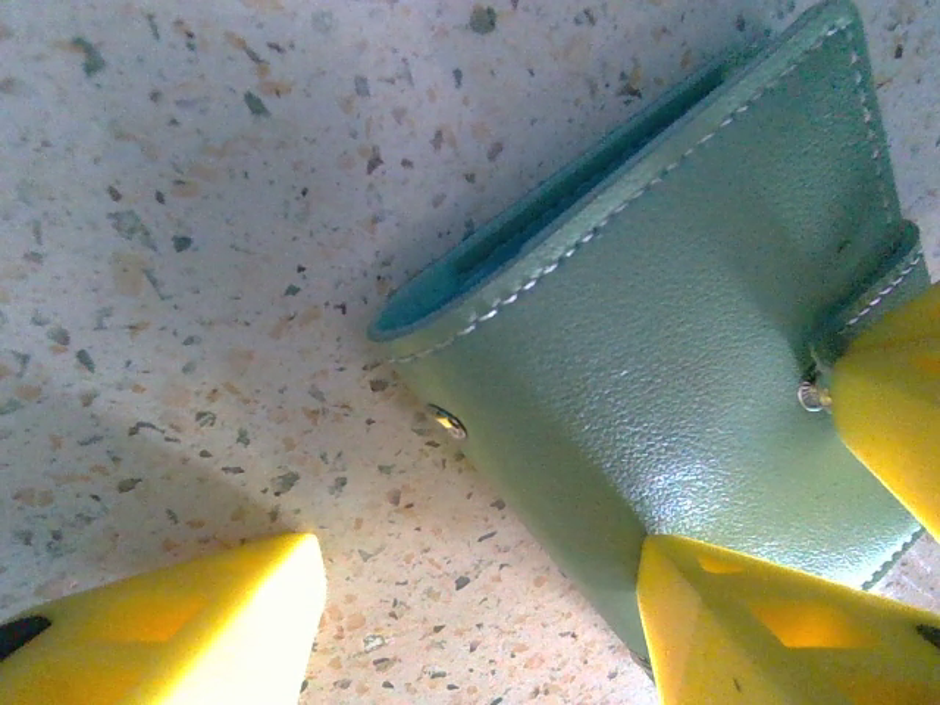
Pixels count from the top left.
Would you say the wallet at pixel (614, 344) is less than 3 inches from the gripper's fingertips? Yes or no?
yes
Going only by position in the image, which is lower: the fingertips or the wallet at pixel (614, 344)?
the fingertips
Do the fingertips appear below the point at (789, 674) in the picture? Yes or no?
no
